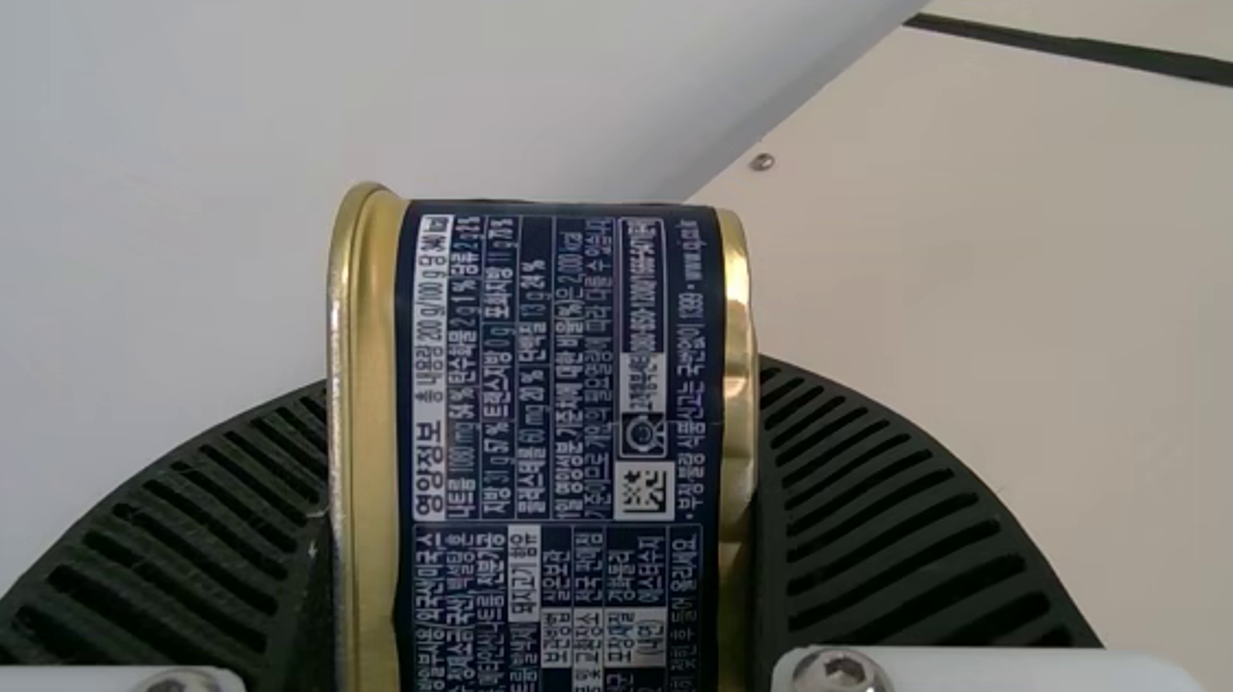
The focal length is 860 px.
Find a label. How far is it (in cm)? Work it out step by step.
Pixel: (561, 327)
Edges: (402, 553), (715, 555)
Size in pixels = √((715 − 402)² + (555 − 553)²) = 313 px
Actual size ≈ 3.6 cm
Distance from the camera = focal length × actual size / size in pixels = 860 × 3.6 / 313 = 9.9 cm
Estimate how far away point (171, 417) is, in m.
0.415
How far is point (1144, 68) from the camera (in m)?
0.467
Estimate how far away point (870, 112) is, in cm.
51.3
